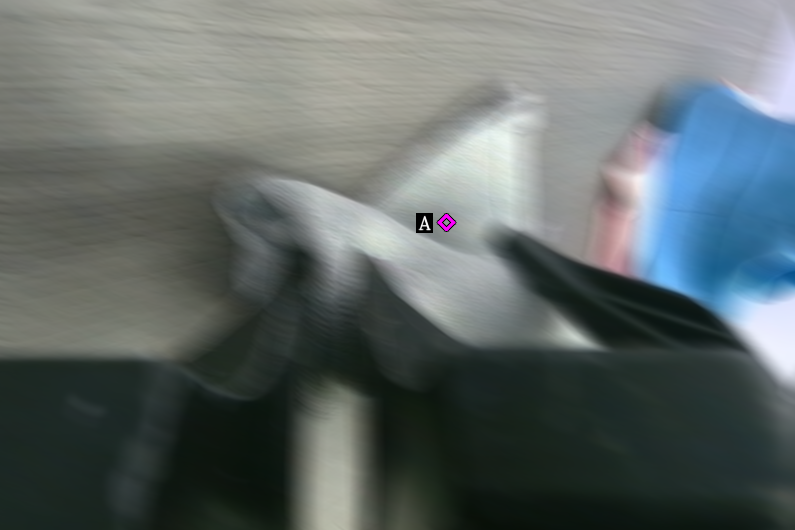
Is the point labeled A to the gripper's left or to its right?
The point labeled A? right.
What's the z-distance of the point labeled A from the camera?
I'd say 224 millimeters.
